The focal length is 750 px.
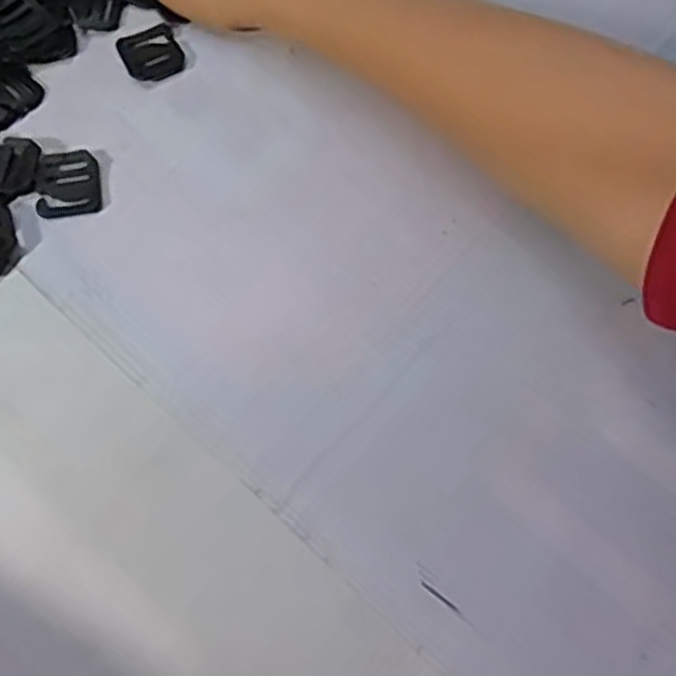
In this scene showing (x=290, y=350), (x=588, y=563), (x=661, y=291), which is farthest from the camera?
(x=290, y=350)

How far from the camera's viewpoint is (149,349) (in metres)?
0.34

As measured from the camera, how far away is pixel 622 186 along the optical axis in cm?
28.8

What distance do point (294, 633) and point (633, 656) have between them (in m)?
0.13

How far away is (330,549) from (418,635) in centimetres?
4.6

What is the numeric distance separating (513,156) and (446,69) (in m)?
0.05

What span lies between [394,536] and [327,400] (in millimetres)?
64

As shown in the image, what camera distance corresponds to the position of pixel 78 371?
33.1 cm

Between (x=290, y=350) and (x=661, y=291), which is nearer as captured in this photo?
(x=661, y=291)

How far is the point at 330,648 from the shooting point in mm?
291

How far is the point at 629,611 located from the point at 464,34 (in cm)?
24.3

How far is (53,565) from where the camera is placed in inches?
11.74

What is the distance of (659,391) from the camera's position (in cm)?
32.6

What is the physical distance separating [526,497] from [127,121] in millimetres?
266

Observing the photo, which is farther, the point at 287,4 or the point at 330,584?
the point at 287,4

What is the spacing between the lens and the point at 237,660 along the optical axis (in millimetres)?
288

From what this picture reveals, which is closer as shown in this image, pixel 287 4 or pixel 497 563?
pixel 497 563

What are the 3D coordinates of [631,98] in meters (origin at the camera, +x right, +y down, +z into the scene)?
(0.109, -0.089, 0.280)

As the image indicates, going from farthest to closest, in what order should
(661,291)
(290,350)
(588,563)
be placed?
(290,350)
(588,563)
(661,291)

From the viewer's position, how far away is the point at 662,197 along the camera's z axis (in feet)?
0.91

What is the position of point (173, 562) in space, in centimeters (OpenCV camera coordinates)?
(-6.6, 8.9, 30.0)

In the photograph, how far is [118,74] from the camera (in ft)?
1.28

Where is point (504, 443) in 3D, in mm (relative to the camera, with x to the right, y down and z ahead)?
(71, 45, 327)
